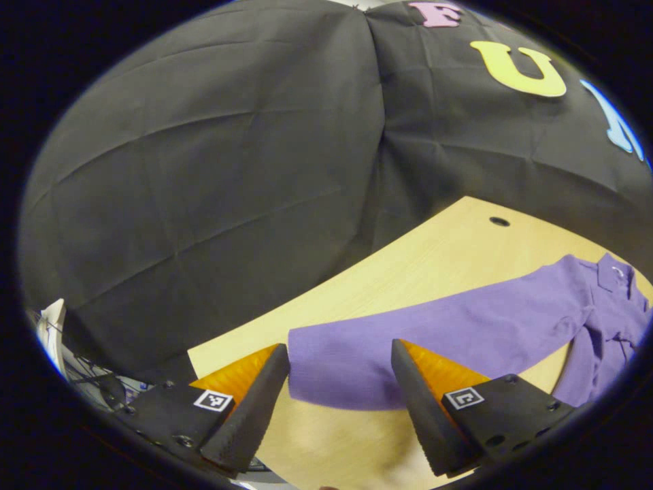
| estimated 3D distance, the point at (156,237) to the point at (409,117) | 118 cm |
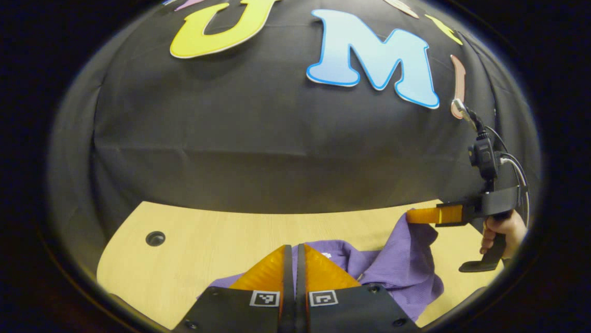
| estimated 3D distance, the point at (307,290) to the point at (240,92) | 34 cm |
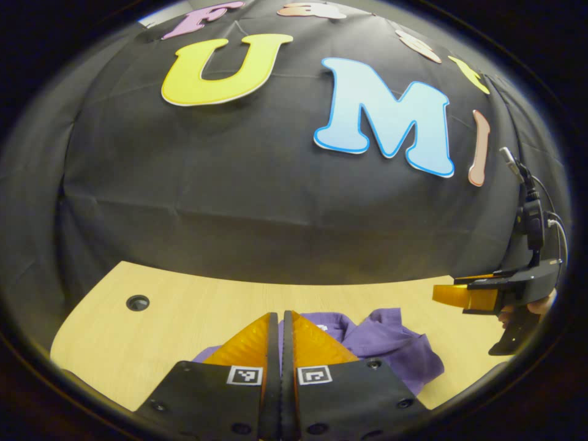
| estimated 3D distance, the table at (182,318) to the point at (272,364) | 41 cm |
